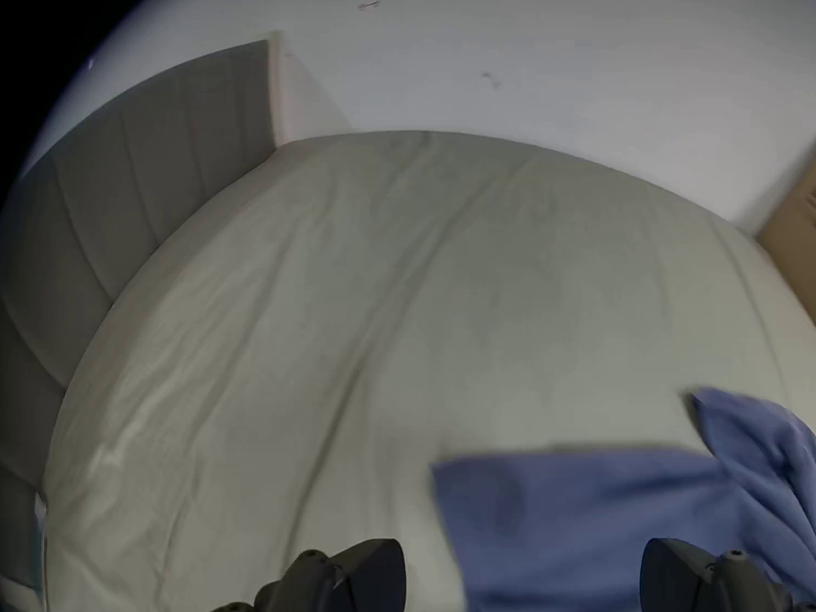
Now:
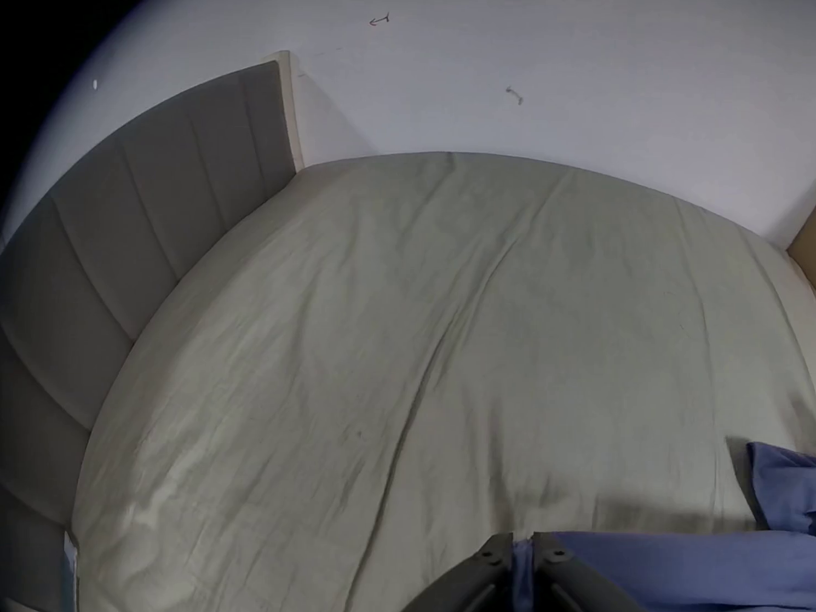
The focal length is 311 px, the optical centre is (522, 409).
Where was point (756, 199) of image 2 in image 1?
[726, 187]
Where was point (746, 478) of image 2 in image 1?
[699, 426]
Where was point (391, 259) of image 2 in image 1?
[364, 218]
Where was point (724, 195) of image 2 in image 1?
[694, 182]
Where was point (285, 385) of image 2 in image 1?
[256, 324]
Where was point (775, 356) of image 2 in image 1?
[733, 322]
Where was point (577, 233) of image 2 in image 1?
[542, 202]
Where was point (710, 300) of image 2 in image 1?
[668, 268]
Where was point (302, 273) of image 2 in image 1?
[279, 231]
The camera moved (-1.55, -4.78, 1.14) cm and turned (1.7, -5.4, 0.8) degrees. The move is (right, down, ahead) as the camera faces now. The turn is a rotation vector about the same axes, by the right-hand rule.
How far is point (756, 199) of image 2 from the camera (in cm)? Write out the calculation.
Match in image 1: (726, 187)
Lens distortion: too large to triangulate
Depth: about 58.5 cm
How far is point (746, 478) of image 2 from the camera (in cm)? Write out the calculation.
Match in image 1: (699, 426)
Lens distortion: too large to triangulate
Depth: about 24.4 cm
